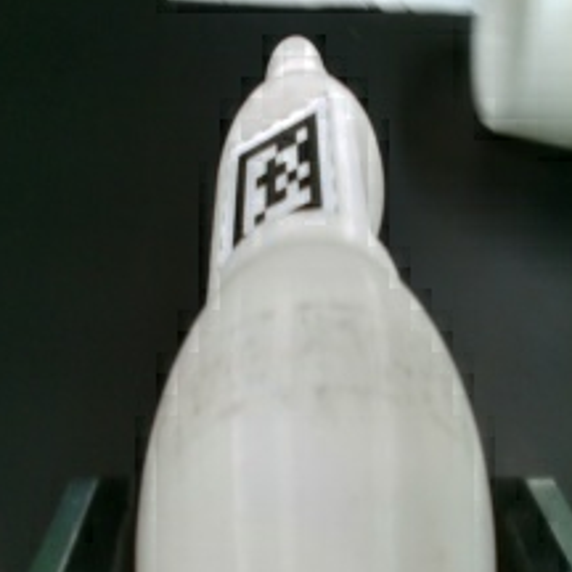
Checking the point at (64, 475) against the point at (530, 364), the one with less depth is the point at (64, 475).
A string stretched from the point at (64, 475) to the point at (530, 321) would measure 19.6 cm.
Along the camera's viewing axis, the point at (530, 321) is 18.9 cm out.
